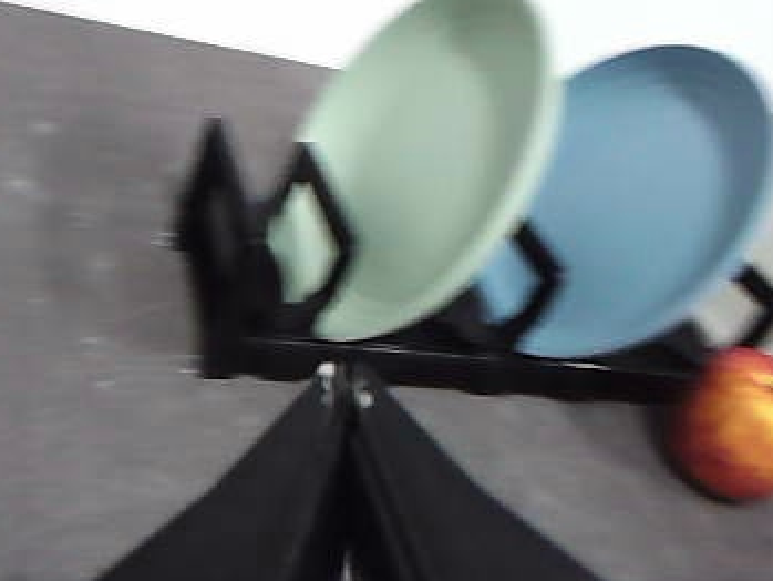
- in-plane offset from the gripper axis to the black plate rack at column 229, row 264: 54 millimeters left; 119 millimeters down
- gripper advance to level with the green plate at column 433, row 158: 391 millimeters
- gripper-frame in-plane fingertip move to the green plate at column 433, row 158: 45 millimeters right; 93 millimeters down
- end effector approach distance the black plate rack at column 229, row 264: 315 millimeters
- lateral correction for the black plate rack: Left
